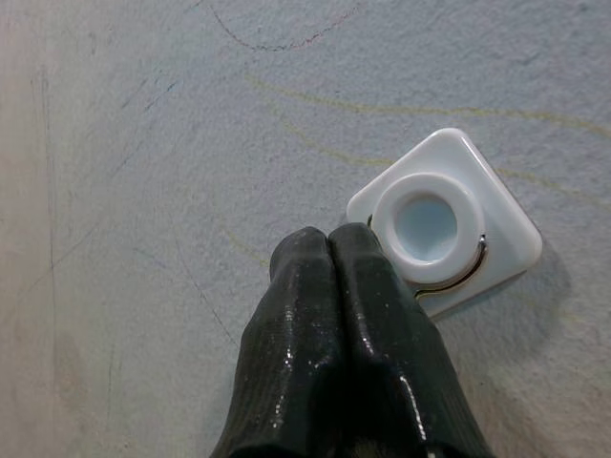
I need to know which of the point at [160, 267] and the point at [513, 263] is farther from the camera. The point at [160, 267].
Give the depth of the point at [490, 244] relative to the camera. Roughly 9.2 centimetres.
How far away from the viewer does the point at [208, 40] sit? Roughly 16.1 centimetres.
